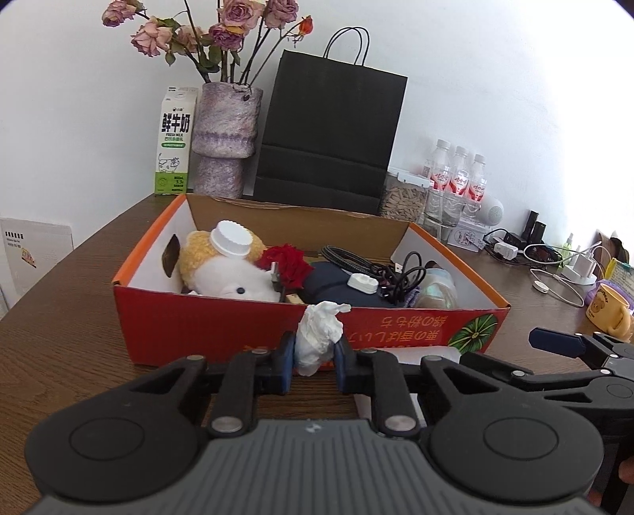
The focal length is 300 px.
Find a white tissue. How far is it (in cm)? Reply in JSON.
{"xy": [320, 329], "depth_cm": 12.9}
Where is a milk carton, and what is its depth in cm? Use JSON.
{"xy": [179, 102], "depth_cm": 48.6}
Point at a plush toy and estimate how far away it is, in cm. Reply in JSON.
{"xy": [216, 262], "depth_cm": 25.1}
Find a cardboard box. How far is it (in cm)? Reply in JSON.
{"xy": [166, 324], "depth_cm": 17.0}
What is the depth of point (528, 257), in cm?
66.0
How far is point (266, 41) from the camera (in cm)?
50.4
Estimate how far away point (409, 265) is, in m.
0.41
